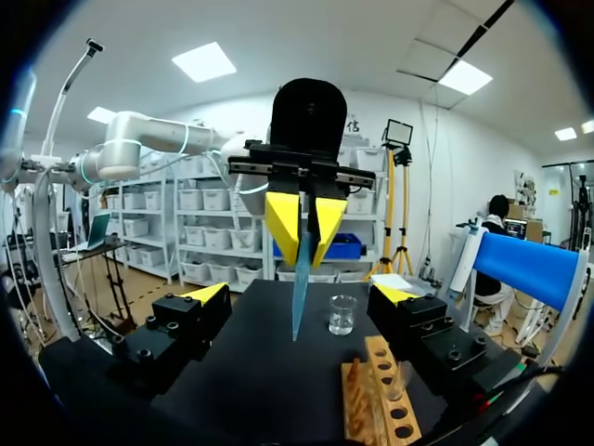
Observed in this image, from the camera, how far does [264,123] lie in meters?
2.368

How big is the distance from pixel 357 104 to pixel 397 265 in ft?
7.022

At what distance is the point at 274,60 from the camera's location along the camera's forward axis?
167.7cm

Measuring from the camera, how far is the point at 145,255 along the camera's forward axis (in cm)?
217.5

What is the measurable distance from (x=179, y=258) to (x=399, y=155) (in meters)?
2.846

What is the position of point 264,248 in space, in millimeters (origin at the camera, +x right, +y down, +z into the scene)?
(-368, 315, 1914)

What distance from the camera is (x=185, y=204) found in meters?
2.005

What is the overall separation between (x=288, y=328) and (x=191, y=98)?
3.227 meters

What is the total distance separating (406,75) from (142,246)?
175.83 inches

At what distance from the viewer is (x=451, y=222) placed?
2.176 meters

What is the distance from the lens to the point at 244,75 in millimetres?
1925

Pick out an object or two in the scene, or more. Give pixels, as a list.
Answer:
- slim bluish test tube (299, 289)

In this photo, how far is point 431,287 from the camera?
1.699 ft

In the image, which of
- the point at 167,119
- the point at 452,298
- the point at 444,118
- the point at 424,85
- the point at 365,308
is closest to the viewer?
the point at 452,298

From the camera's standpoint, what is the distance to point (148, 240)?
6.948 ft

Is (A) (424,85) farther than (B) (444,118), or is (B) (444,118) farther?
(B) (444,118)

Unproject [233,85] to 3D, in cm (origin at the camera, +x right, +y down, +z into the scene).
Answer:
(-92.2, -178.6, 212.6)

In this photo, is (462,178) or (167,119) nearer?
(462,178)
